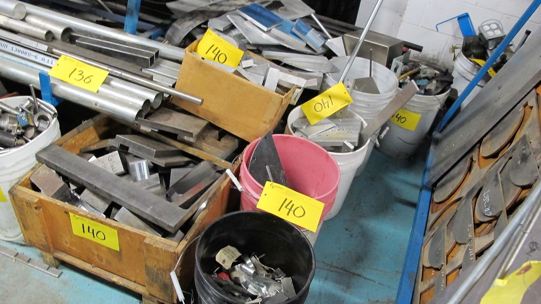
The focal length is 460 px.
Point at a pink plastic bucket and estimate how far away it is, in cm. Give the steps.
Position in the image: (296, 170)
Endpoints: (240, 168), (339, 174)
Apparent size = √((339 - 240)² + (174 - 168)²) = 99 px
True size ≈ 33.8 cm
Depth = focal length · true size / apparent size = 460 · 33.8 / 99 = 157.1 cm
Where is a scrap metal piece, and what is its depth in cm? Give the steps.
Position in the image: (113, 188)
Endpoints: (40, 151), (183, 222)
Apparent size = √((183 - 40)² + (222 - 151)²) = 160 px
True size ≈ 47.5 cm
Depth = focal length · true size / apparent size = 460 · 47.5 / 160 = 136.6 cm
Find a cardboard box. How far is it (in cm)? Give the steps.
Position in the image: (229, 99)
Endpoints: (179, 74), (277, 122)
Apparent size = √((277 - 179)² + (122 - 74)²) = 109 px
True size ≈ 37.1 cm
Depth = focal length · true size / apparent size = 460 · 37.1 / 109 = 156.6 cm
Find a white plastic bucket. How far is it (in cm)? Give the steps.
Position in the image: (342, 161)
Endpoints: (299, 106), (345, 198)
Apparent size = √((345 - 299)² + (198 - 106)²) = 103 px
True size ≈ 37.1 cm
Depth = focal length · true size / apparent size = 460 · 37.1 / 103 = 165.7 cm
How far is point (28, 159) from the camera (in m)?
1.43
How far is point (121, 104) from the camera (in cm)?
150.2
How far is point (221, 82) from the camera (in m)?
1.55
